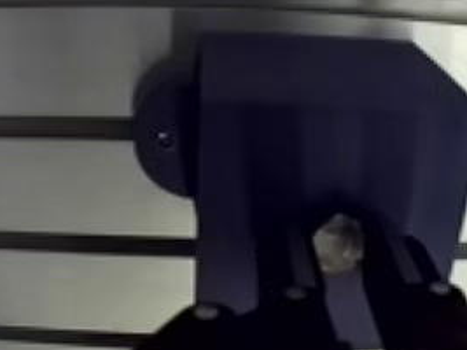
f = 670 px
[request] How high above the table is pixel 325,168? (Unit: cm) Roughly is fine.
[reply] 7
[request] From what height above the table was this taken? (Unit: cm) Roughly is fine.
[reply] 22
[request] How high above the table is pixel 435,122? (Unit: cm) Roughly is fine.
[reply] 7
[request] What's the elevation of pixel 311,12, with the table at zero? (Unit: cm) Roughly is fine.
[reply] 0
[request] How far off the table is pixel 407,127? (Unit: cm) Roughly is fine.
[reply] 7
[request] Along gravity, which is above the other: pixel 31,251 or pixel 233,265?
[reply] pixel 233,265
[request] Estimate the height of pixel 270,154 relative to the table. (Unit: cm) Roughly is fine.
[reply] 7
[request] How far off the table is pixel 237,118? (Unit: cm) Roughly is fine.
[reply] 7
